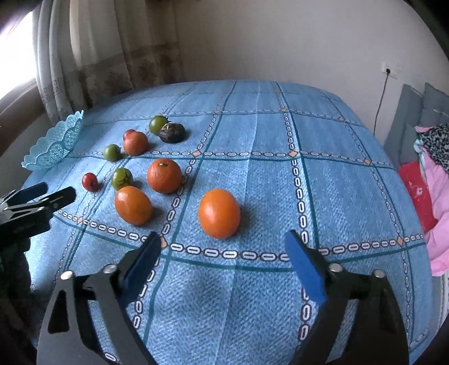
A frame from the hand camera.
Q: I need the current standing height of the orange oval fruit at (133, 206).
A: 0.034 m.
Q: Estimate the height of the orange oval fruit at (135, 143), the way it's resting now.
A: 0.033 m.
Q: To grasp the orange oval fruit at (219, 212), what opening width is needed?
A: 0.034 m.
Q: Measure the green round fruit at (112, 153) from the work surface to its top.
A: 0.027 m.
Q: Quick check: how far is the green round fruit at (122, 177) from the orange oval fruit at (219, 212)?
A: 0.126 m.
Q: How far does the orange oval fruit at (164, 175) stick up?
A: 0.032 m.
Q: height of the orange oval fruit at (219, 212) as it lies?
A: 0.028 m.
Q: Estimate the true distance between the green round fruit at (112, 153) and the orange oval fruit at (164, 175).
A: 0.132 m.
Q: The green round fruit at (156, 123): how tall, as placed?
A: 0.030 m.
